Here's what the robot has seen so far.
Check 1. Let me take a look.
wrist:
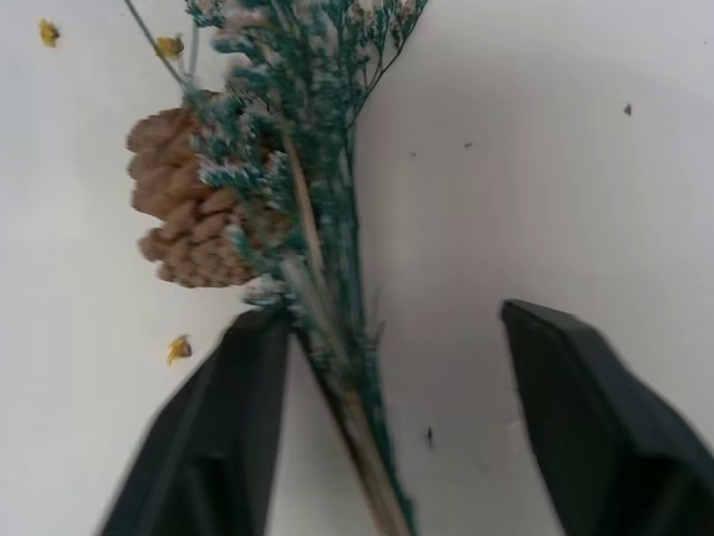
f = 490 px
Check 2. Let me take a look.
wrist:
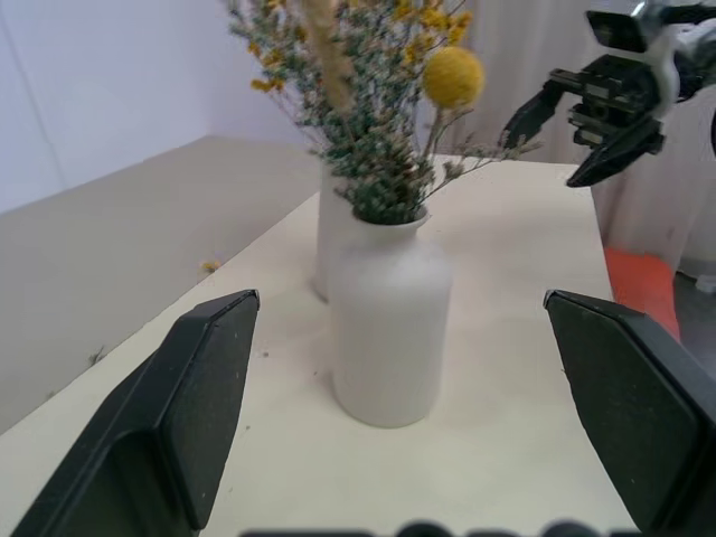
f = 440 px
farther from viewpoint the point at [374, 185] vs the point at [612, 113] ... The point at [612, 113]
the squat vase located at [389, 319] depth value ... 24.5 centimetres
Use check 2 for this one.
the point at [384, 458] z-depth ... 26.6 centimetres
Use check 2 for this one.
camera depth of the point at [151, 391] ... 6.3 centimetres
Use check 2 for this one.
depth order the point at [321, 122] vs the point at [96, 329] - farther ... The point at [96, 329]
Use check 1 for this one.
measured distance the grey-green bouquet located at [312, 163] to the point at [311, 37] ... 3.0 centimetres
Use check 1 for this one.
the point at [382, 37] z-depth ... 12.6 centimetres
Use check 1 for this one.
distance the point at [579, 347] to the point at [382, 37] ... 9.1 centimetres
